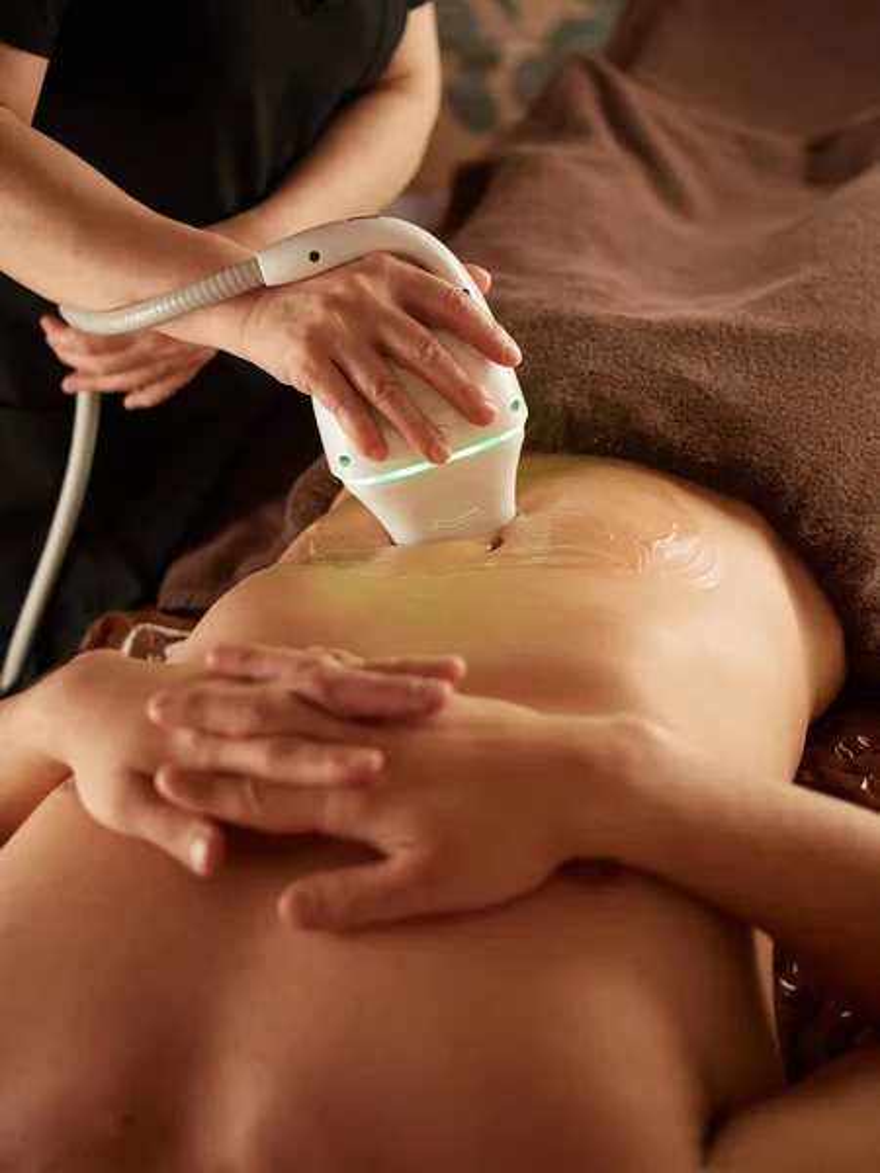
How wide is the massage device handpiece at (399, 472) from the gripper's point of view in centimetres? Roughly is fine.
11 cm
